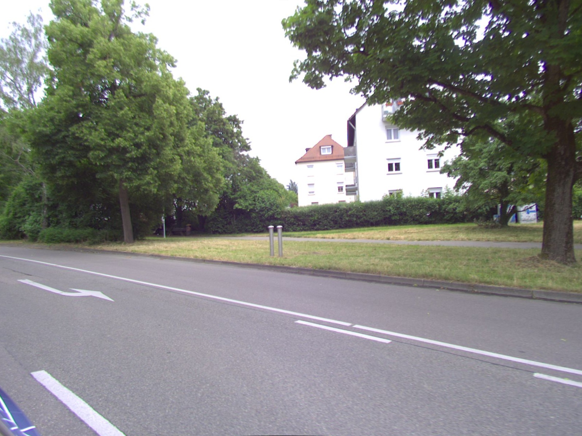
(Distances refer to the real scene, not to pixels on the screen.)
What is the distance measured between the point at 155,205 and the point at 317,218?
12255mm

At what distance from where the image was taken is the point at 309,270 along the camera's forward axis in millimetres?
10147

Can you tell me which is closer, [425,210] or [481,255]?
[481,255]

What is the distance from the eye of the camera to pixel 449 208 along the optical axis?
28026mm

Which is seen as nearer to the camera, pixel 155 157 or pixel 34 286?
pixel 34 286

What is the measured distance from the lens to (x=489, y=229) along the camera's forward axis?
21.9 metres

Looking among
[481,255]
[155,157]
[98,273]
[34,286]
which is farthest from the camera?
[155,157]

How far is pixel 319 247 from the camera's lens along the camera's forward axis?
17.7 metres

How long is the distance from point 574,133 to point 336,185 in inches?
1779

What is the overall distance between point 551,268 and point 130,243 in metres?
19.1

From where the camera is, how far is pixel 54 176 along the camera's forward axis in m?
17.9

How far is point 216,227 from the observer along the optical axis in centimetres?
3250

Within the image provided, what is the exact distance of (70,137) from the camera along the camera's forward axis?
56.4ft

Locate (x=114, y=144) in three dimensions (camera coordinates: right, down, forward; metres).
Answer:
(-8.47, -3.47, 17.33)

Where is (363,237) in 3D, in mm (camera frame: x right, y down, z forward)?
(4727, 1210, 23906)

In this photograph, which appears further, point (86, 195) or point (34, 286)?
point (86, 195)

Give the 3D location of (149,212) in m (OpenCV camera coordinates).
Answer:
(-8.99, -0.37, 22.94)

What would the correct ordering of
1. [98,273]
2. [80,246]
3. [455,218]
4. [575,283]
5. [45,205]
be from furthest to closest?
[455,218]
[45,205]
[80,246]
[98,273]
[575,283]

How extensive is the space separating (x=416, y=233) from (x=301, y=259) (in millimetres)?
13931

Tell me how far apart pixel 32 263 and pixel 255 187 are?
1943 centimetres

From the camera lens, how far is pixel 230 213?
3265 cm

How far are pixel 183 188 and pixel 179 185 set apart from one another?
45 cm

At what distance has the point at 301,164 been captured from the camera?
5469 centimetres
